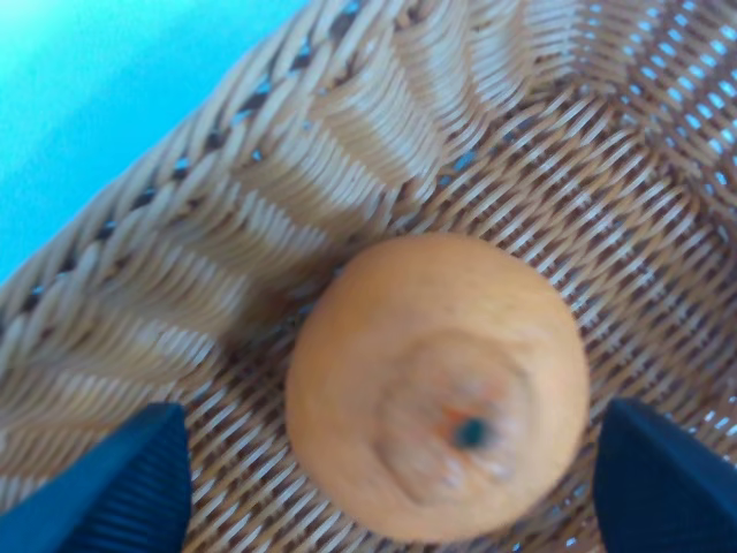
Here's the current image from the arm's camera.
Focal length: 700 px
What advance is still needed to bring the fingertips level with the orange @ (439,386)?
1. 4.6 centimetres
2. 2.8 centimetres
2
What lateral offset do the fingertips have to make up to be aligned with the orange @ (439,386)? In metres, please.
right by 0.011 metres
